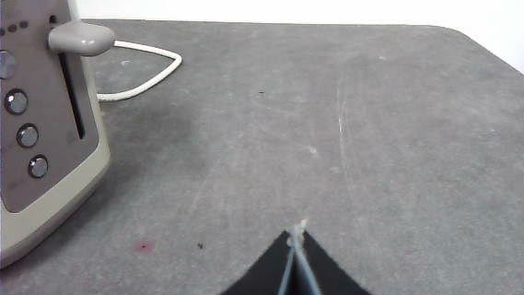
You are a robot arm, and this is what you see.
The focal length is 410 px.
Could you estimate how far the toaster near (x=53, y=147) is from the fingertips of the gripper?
around 0.20 m
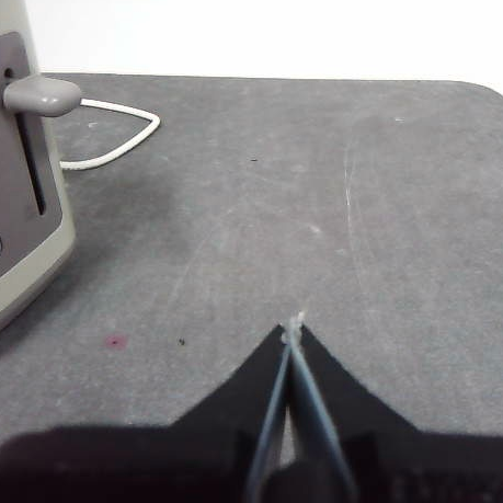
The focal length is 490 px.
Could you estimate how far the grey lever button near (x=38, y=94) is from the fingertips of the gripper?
around 0.18 m
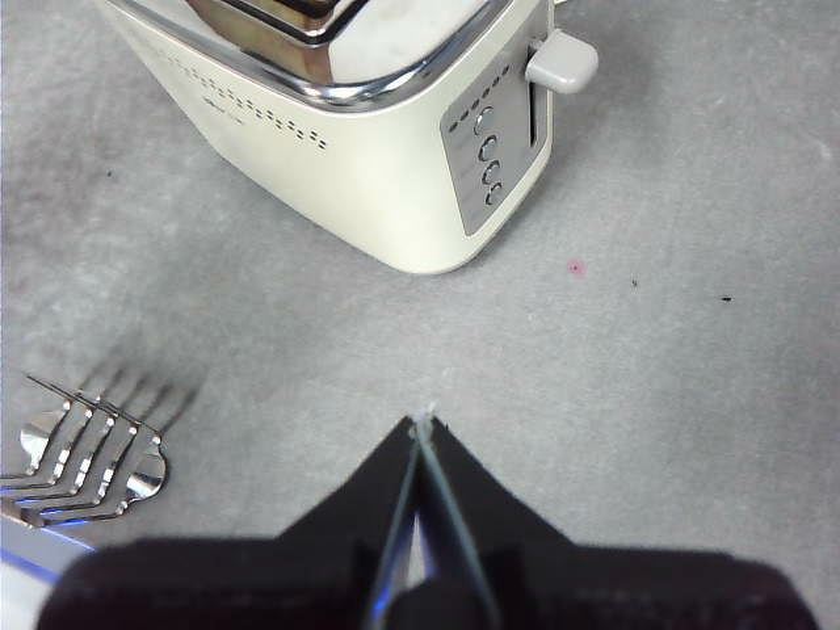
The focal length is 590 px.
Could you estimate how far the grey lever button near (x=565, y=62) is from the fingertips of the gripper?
around 0.22 m
